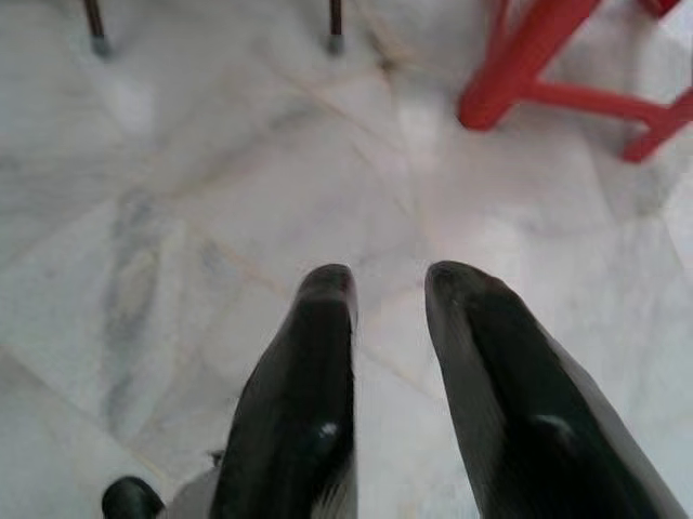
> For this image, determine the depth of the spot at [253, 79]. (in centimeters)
Its depth is about 82.1 cm.
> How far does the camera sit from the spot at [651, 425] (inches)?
I'd say 26.8 in.
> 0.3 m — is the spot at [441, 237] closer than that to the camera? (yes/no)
no
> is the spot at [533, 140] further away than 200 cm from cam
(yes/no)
no
